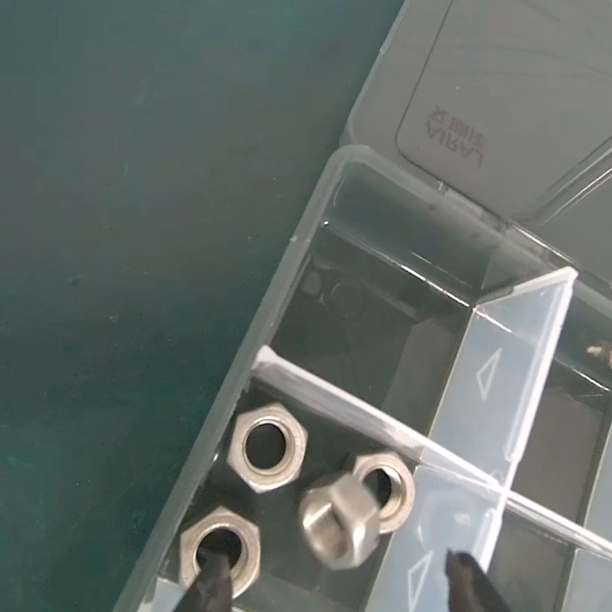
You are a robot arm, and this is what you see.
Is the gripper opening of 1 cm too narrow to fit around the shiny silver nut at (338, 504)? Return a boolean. True
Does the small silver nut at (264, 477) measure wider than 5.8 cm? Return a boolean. False
